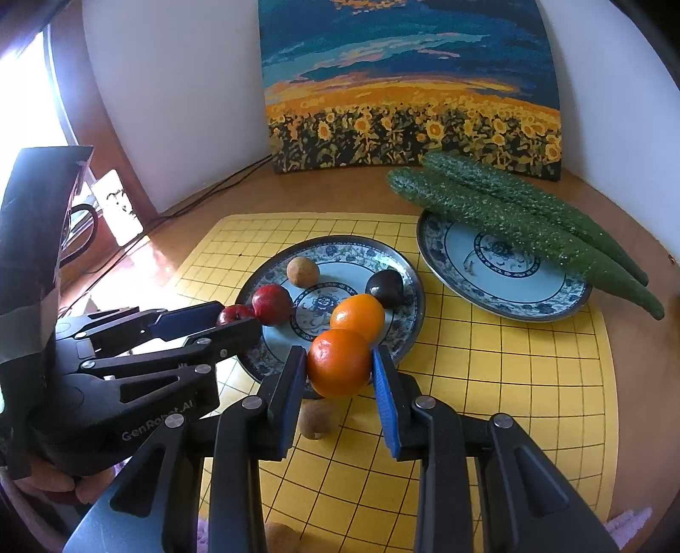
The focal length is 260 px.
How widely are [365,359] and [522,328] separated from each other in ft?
0.429

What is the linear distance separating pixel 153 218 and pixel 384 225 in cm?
49.8

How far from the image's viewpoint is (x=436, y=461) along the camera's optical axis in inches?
2.03

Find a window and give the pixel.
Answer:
(47, 95)

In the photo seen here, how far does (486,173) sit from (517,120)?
194 mm

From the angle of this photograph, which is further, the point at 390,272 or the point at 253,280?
the point at 253,280

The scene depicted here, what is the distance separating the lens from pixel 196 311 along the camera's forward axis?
156 millimetres

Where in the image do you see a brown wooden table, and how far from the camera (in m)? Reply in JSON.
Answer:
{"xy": [322, 197], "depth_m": 0.334}

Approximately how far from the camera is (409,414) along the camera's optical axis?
73 mm

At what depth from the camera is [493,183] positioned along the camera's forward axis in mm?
203

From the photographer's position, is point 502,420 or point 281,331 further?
point 281,331

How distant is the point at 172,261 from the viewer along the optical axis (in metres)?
0.311

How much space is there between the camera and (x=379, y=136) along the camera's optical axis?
348 mm

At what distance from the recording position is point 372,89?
31.0 cm

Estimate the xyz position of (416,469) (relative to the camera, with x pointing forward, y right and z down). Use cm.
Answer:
(11.6, 4.2, 10.3)

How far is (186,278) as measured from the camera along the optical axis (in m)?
0.271

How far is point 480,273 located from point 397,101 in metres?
0.290

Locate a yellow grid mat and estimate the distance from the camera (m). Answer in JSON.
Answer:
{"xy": [510, 383], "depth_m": 0.136}

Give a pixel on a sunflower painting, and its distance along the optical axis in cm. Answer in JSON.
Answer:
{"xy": [407, 85], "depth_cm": 29.3}

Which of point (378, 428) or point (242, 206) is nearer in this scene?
point (378, 428)

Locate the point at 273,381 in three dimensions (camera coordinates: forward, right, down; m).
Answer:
(0.091, -0.025, 0.036)
